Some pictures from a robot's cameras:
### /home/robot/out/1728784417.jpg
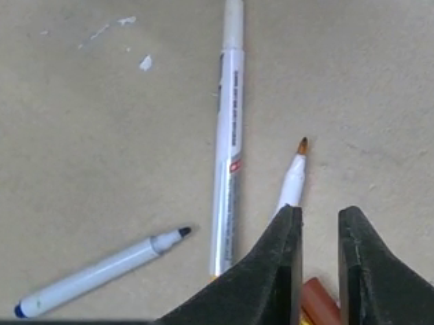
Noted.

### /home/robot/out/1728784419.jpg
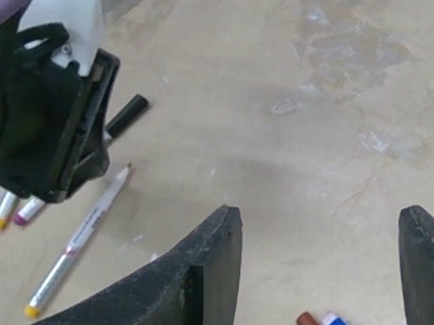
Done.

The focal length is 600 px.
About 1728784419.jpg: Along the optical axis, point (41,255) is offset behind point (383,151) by 6.8 centimetres.
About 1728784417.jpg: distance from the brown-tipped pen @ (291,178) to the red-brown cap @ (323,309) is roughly 5.3 centimetres
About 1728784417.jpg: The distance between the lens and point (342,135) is 23.6 centimetres.
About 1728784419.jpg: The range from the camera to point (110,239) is 47.1 centimetres.
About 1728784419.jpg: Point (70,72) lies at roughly 35.5 centimetres from the camera.
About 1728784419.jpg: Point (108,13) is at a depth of 34.9 centimetres.
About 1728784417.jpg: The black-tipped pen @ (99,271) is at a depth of 26.6 centimetres.
